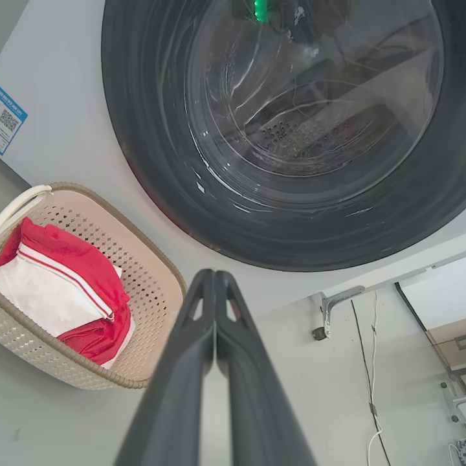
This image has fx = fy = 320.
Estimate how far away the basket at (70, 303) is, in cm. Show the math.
Actual size ≈ 23.7 cm
Edge pixels: (32, 364), (124, 217)
Size in pixels = √((124 − 32)² + (364 − 217)²) = 173 px
Distance from the camera = focal length × actual size / size in pixels = 320 × 23.7 / 173 = 43.8 cm
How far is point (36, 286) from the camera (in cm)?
41.1
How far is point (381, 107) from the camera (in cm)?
38.1
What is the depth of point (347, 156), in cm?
42.3
